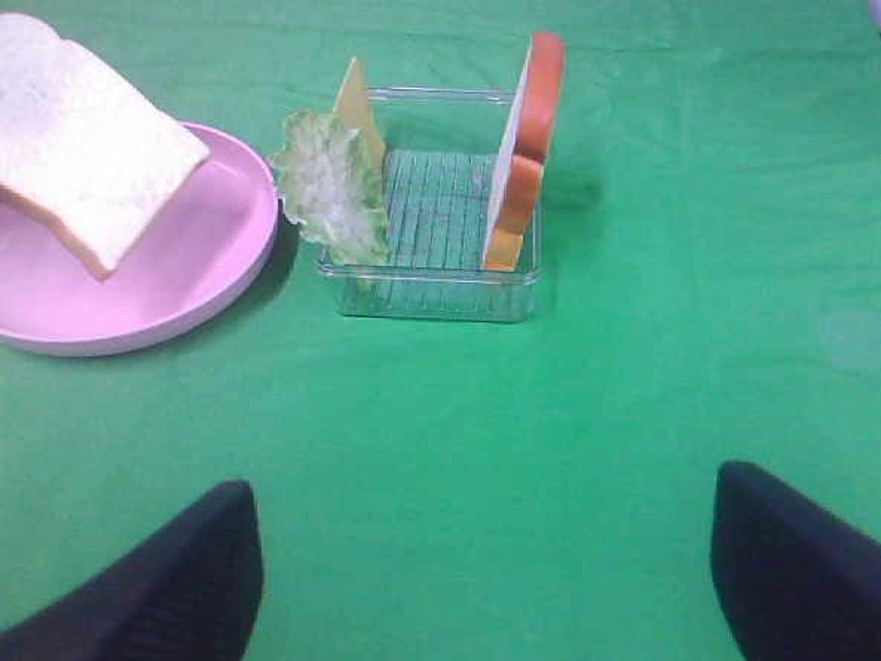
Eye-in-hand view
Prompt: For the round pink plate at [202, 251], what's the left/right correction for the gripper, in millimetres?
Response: left: 171 millimetres

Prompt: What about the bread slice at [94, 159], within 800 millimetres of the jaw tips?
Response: yes

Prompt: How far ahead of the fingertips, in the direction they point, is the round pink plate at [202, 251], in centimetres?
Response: 37.5 centimetres

